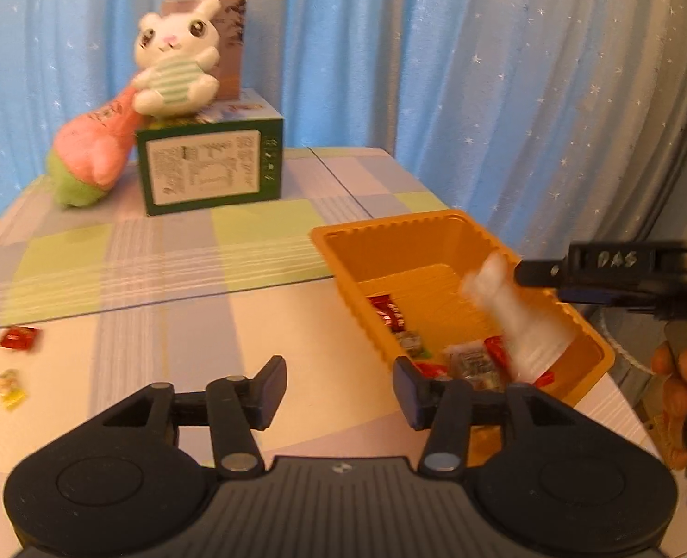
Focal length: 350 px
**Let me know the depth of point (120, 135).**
Roughly 42.2 centimetres

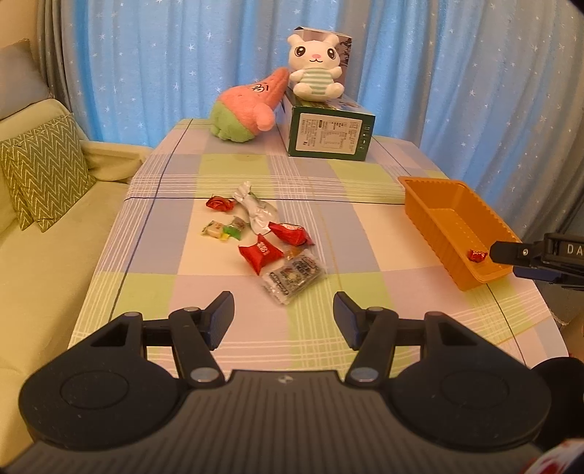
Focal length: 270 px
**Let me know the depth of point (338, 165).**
Roughly 62.8 centimetres

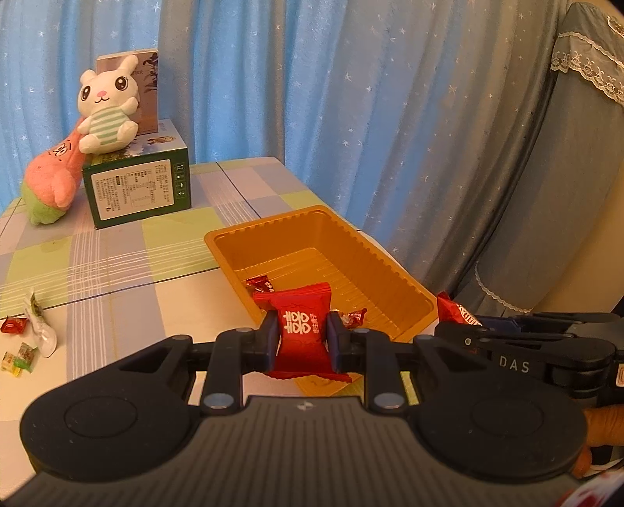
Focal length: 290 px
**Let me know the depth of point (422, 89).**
Roughly 80.5 centimetres

